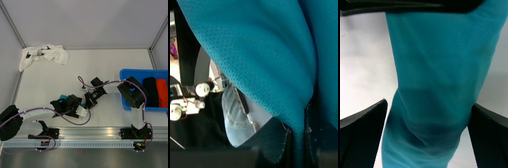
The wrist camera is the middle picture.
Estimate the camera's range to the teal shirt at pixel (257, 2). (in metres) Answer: Around 0.105 metres.
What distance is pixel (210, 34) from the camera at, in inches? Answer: I'd estimate 4.2 inches.
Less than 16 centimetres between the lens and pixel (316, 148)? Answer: Yes
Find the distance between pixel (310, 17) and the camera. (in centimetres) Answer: 11.2 centimetres, roughly.
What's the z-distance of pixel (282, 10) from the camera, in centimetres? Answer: Roughly 10.5 centimetres from the viewpoint.
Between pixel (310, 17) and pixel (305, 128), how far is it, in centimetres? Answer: 4.9 centimetres or so.
